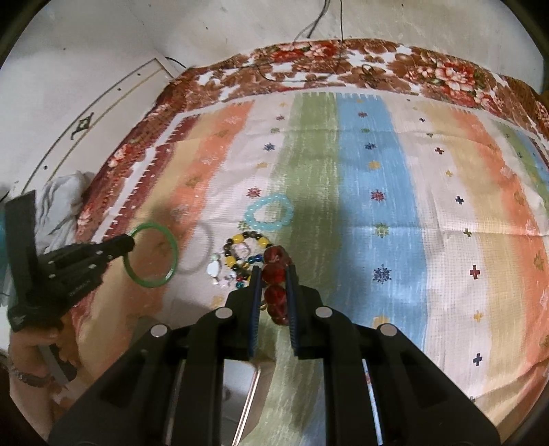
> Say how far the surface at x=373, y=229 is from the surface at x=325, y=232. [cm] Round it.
about 6 cm
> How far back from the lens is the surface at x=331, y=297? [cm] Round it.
about 22 cm
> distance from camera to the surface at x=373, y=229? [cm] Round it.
about 25 cm
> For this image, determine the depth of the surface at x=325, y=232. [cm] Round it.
about 27 cm
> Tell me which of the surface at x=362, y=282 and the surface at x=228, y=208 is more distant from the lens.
the surface at x=228, y=208
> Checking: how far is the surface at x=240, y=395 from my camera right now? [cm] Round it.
about 17 cm
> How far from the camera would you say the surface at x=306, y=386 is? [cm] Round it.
about 17 cm
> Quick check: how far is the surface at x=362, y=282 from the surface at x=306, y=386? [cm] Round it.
about 13 cm
